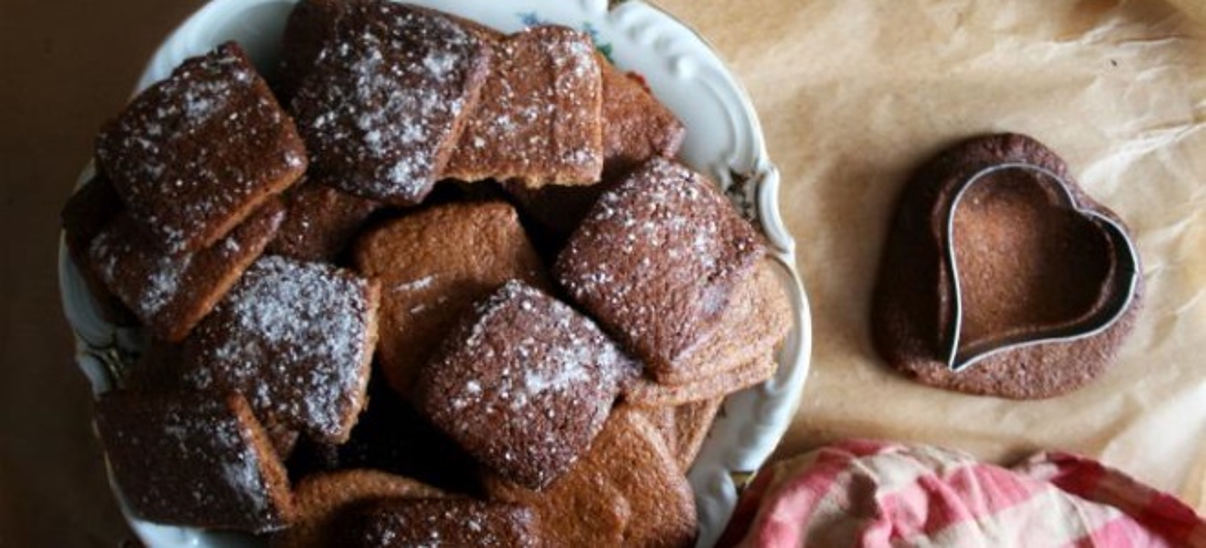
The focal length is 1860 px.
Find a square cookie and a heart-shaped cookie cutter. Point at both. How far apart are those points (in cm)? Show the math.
Square cookie: pixel (658, 262), depth ≈ 53.4 cm
Heart-shaped cookie cutter: pixel (1058, 331), depth ≈ 61.5 cm
Gap in the image plane ≈ 13.7 cm
Depth gap = 61.5 - 53.4 = 8.1 cm
Total distance = sqrt(gap in the image plane^2 + depth gap^2) = sqrt(13.7^2 + 8.1^2) = 15.9 cm
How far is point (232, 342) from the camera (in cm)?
51.6
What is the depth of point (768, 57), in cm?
61.5
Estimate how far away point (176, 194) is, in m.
0.505
